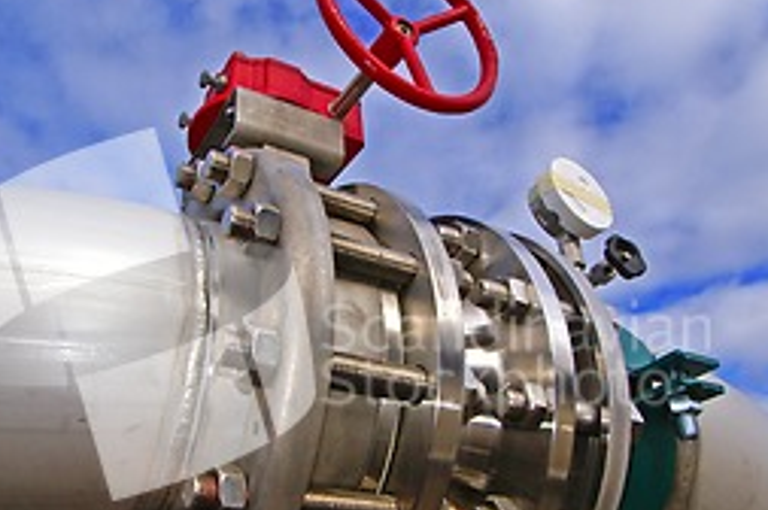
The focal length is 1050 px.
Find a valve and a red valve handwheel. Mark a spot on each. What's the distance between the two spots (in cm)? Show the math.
Valve: pixel (320, 104), depth ≈ 146.4 cm
Red valve handwheel: pixel (402, 25), depth ≈ 142.5 cm
Difference across the image ≈ 14.9 cm
Depth difference = 146.4 − 142.5 = 3.9 cm
Straight-line distance = √(difference across the image² + depth difference²) = √(14.9² + 3.9²) = 15.4 cm
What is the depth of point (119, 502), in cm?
114.9
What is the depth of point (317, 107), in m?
1.46
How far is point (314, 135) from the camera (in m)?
1.43
